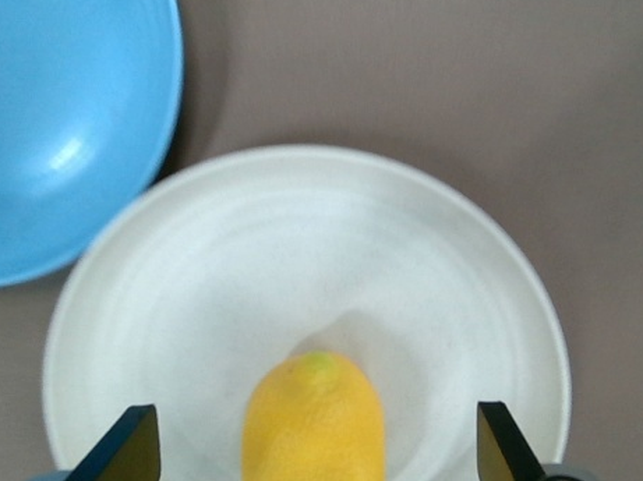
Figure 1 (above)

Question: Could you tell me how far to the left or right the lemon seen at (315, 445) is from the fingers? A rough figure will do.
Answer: Something like 3 mm to the left.

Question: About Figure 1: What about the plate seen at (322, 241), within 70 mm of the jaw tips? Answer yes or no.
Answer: No.

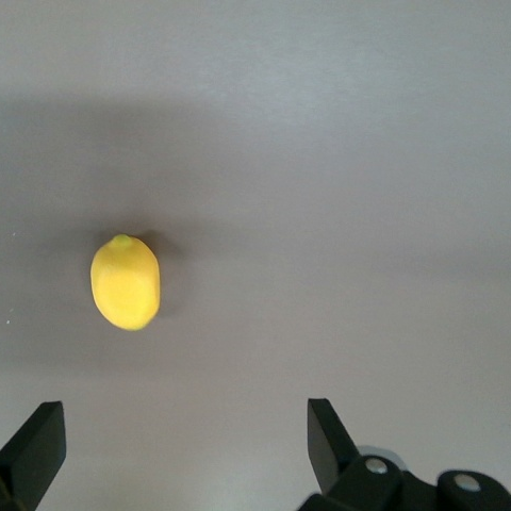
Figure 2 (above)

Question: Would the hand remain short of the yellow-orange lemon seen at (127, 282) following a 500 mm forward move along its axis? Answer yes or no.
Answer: No.

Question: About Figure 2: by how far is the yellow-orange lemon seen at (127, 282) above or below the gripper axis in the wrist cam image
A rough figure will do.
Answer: It's 15 mm up.

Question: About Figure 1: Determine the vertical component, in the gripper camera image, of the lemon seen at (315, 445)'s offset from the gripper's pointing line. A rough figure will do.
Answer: Around 29 mm down, I think.

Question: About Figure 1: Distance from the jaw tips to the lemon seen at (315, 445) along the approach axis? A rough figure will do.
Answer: Roughly 32 mm ahead of the tips.

